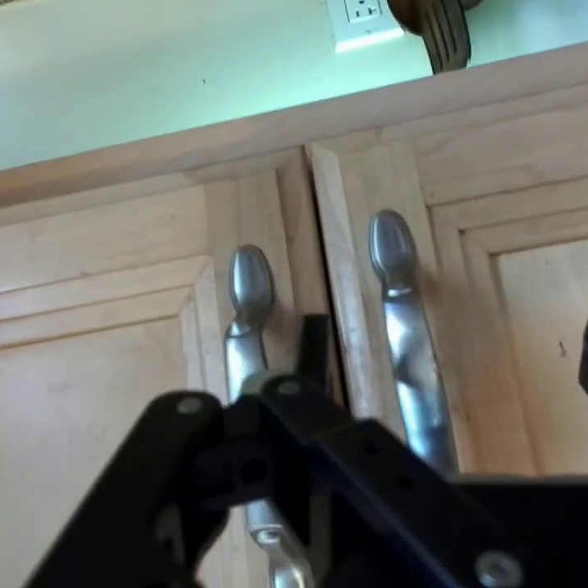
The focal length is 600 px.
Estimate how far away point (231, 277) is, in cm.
20.4
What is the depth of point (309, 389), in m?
0.120
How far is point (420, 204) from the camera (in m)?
0.214
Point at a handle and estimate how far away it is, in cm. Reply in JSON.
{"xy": [393, 250], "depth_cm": 19.7}
